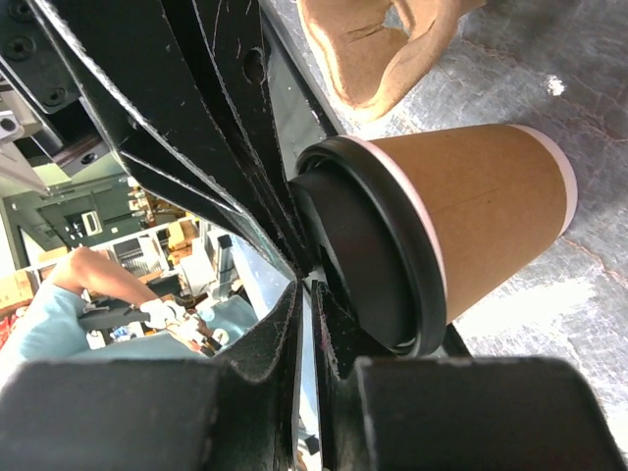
Operator: What distance separates the point at x=561, y=98 from the camera in centimeters? A rough figure will do.
Robot: About 15cm
Operator: What distance separates the point at x=376, y=212 from the camera in centimeters? A rough figure will do.
Robot: About 12cm
Operator: What distance separates the point at x=457, y=271 from the camera in centimeters? A rough figure will do.
Robot: About 12cm
Operator: What distance separates the point at x=623, y=299 from the camera in centimeters? A rough figure will do.
Robot: About 16cm
